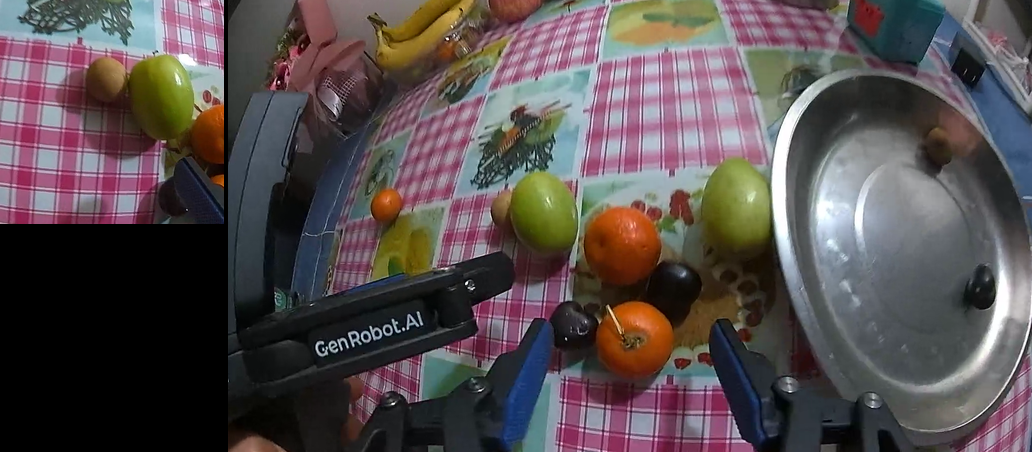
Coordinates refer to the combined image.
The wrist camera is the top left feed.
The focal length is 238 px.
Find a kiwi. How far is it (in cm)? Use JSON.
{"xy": [106, 78], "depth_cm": 13.2}
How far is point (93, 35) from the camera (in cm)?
15.9
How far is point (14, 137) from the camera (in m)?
0.14
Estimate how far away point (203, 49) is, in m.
0.17
